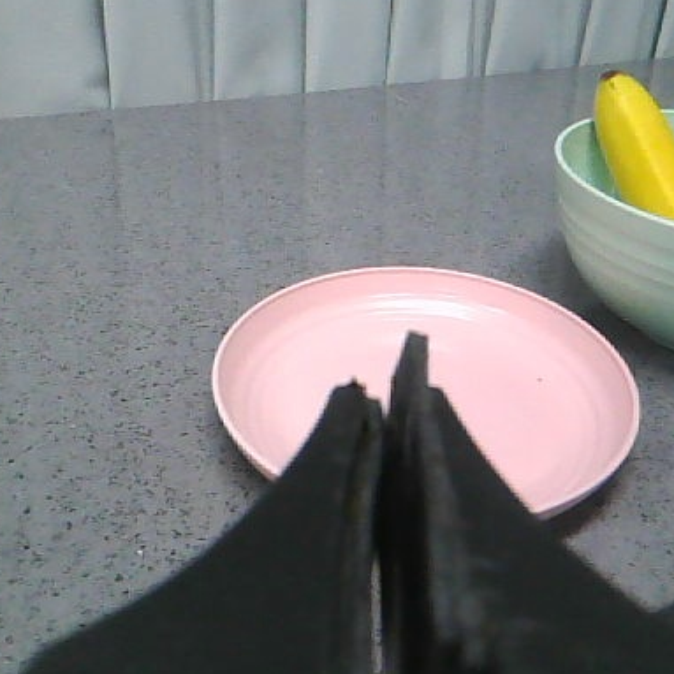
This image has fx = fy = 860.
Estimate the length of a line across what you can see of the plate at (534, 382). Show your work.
Physical size ~ 19.2 cm
Edge pixels: (216, 353), (638, 413)
Size in the image = sqrt((638 - 216)**2 + (413 - 353)**2) = 426 px
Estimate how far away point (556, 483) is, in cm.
36.3
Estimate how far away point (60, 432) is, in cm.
38.7
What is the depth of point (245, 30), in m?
0.82
